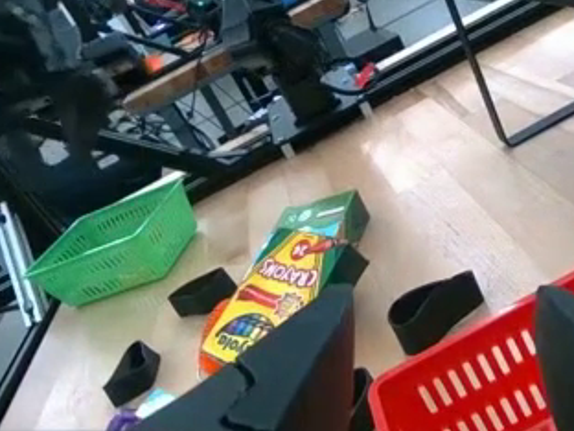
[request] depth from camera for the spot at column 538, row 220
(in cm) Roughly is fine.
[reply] 38 centimeters.
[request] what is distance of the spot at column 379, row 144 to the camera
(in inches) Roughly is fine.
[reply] 25 inches.
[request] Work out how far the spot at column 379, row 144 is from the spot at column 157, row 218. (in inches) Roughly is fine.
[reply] 9 inches.
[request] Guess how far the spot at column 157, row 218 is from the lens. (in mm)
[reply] 613 millimeters.
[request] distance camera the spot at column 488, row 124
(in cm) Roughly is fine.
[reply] 53 centimeters.
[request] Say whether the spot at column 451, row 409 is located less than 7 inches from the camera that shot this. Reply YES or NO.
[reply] NO.
